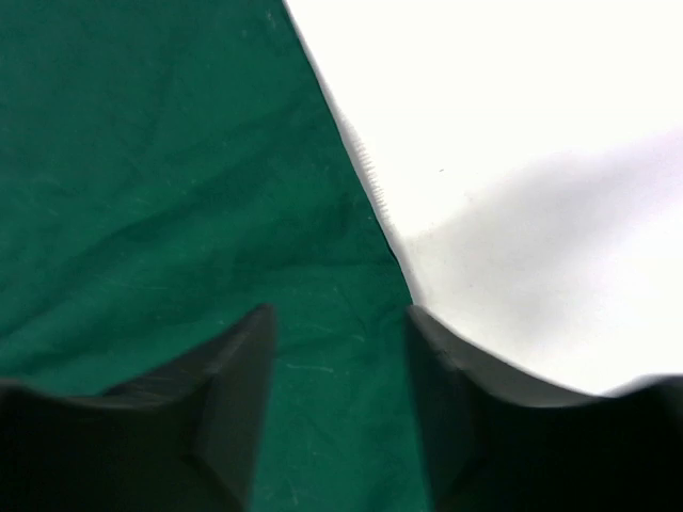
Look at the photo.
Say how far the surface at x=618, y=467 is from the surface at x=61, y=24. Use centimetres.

35.1

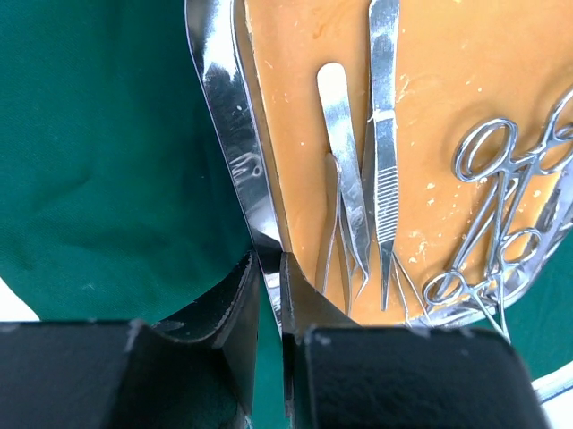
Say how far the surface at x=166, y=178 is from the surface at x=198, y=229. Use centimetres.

2.8

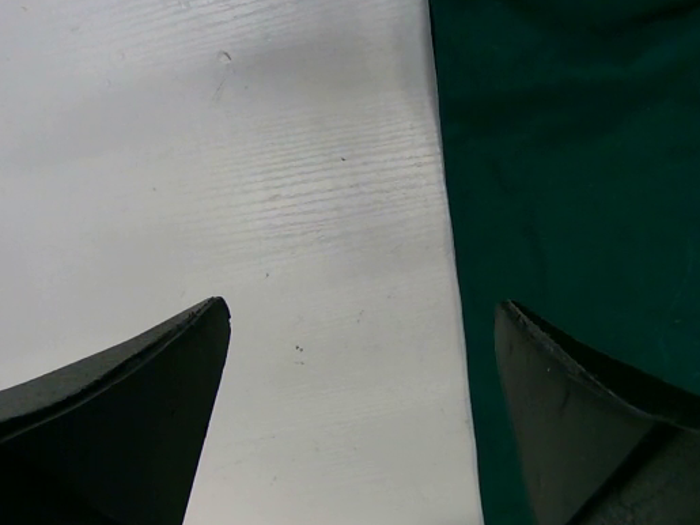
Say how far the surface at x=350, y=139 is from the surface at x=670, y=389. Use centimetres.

19.5

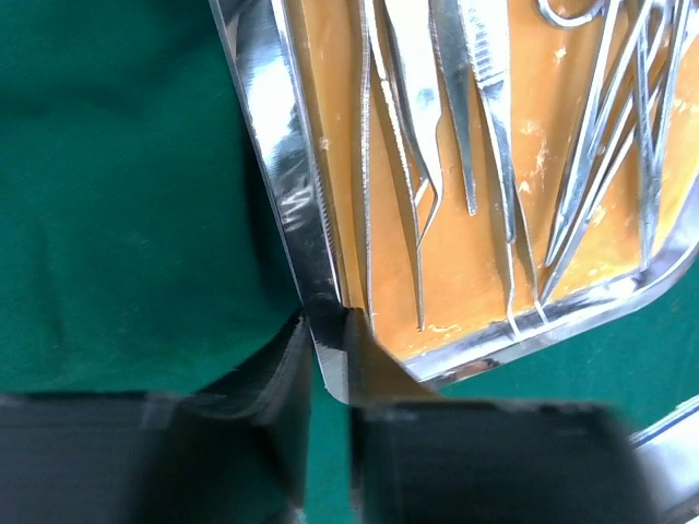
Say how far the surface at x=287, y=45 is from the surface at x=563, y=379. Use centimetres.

23.2

